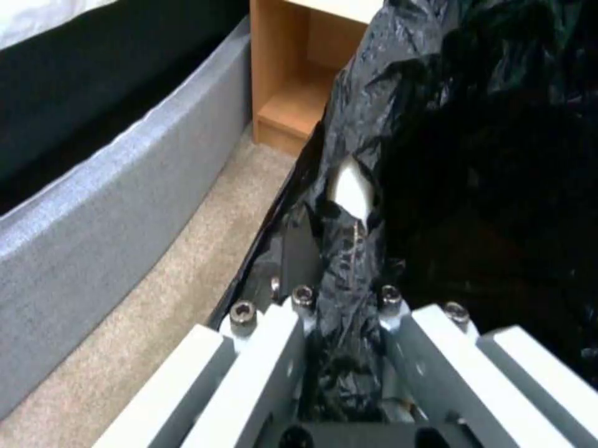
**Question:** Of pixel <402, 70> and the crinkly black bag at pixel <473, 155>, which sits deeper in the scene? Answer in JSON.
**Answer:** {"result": "crinkly black bag at pixel <473, 155>"}

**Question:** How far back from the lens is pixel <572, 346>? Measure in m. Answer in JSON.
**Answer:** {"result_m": 0.201}

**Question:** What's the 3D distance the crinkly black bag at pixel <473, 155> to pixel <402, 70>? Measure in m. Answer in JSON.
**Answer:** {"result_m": 0.105}

